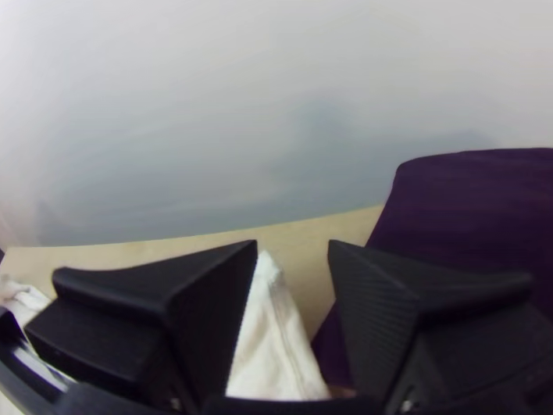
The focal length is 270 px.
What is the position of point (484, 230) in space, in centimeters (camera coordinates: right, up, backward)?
(10.5, -1.5, -10.7)

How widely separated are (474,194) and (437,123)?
0.854ft

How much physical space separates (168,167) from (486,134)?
0.53 meters

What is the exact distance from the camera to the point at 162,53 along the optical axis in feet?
0.91

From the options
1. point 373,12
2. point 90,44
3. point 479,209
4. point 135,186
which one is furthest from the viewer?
point 135,186

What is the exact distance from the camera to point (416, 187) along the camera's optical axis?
0.520 feet

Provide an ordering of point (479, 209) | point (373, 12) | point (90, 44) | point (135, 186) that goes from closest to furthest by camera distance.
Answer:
point (479, 209), point (373, 12), point (90, 44), point (135, 186)

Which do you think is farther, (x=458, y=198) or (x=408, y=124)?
(x=408, y=124)

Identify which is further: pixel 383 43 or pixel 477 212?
pixel 383 43

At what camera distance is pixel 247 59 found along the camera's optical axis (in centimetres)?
28.5

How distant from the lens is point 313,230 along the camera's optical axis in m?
0.28

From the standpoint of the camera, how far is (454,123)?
32.3cm

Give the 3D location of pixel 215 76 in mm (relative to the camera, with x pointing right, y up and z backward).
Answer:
(-79, 161, -301)

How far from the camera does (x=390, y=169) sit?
0.39m

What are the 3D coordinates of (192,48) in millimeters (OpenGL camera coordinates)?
(-107, 189, -274)

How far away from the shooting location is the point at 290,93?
314mm

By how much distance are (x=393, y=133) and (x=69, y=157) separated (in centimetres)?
57.1

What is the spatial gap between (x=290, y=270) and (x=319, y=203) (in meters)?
0.21

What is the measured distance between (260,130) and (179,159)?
13.9 cm

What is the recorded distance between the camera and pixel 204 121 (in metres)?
0.35

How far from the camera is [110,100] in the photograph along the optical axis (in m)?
0.32

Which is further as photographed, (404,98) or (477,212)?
(404,98)

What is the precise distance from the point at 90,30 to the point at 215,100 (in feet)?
0.74
